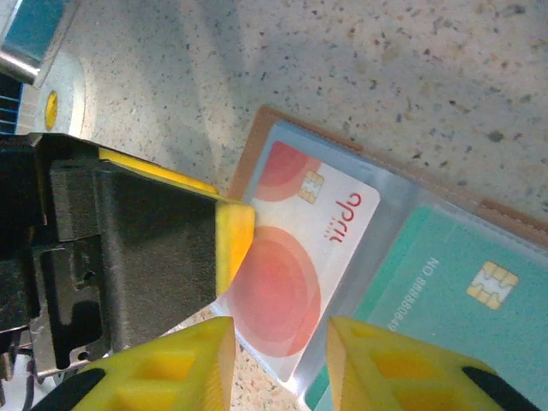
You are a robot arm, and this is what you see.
Which direction, left or right, must x grow across the image so that the reddish card seen at x=292, y=257 gets a smaller x than the teal card seen at x=455, y=300?
Answer:
Right.
For the teal card seen at x=455, y=300 to switch to the other side of the gripper, must it move right or left in the camera's view?
Answer:
Left.
